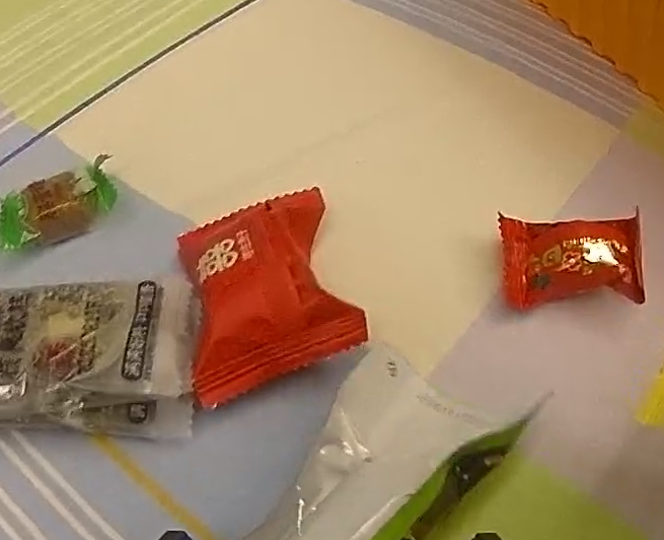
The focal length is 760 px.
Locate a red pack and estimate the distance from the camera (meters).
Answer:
(264, 293), 0.197 meters

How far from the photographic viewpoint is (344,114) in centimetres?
28.3

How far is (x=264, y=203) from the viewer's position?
0.771 feet

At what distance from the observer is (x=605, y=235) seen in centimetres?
22.1

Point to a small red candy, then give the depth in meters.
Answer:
(574,258), 0.218 meters

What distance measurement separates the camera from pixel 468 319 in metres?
0.223

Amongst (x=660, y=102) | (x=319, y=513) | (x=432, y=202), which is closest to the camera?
(x=319, y=513)

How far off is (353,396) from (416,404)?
0.58 inches

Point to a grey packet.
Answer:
(47, 354)

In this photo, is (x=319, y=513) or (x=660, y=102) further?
(x=660, y=102)

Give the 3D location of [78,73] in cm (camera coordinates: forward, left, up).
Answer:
(29.9, 10.5, 8.4)

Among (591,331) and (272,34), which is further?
(272,34)

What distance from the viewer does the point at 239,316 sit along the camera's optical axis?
19.5 cm

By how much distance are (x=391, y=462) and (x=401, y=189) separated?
0.121 metres

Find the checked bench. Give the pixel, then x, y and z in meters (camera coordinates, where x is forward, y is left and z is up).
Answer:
[407, 126], at (0.279, -0.028, 0.054)

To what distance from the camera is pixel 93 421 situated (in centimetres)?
19.0

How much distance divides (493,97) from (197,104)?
0.115m

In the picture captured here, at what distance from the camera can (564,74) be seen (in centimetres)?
30.6

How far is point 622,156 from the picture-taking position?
10.78 inches

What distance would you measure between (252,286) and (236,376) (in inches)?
0.94

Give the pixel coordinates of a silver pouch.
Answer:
[344, 514]

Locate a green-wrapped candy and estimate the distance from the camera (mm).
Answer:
[55,208], 233 mm

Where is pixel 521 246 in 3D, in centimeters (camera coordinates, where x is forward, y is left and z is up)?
(22.8, -5.8, 0.8)
